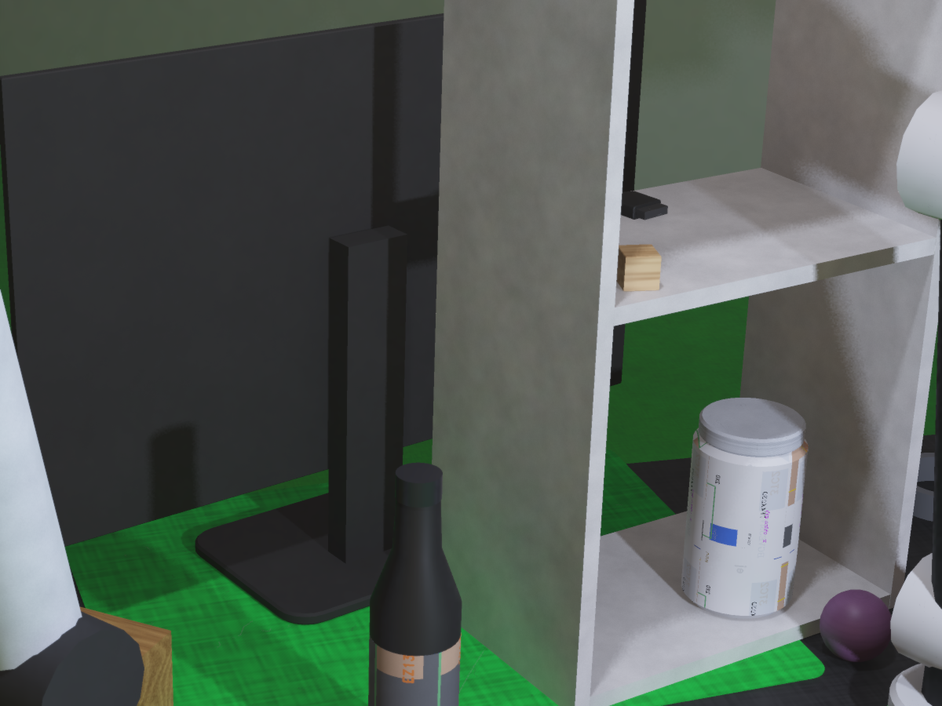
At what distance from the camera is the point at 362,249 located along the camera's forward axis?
1515 mm

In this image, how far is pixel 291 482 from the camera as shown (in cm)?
344.7

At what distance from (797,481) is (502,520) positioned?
0.230 m

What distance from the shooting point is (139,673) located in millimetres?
1192

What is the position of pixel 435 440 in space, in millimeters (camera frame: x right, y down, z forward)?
(-27, 67, 1522)

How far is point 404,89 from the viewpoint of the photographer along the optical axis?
152.4 centimetres

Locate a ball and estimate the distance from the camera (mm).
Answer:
(856, 625), 1485 mm

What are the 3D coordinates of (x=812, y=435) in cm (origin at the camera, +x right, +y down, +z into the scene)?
(27.8, 6.7, 162.8)

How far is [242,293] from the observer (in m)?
1.492

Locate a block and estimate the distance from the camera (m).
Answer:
(638,267), 1.340 m

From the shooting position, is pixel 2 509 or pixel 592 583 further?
pixel 592 583

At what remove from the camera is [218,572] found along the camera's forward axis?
1610 mm

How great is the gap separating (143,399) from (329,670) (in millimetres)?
242

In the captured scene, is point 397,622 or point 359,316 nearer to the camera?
point 397,622

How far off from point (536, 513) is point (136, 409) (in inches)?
11.99

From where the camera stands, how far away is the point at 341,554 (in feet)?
5.289

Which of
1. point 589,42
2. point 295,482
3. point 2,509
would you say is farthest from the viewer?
point 295,482

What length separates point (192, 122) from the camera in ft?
4.648

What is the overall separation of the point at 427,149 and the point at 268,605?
14.79 inches
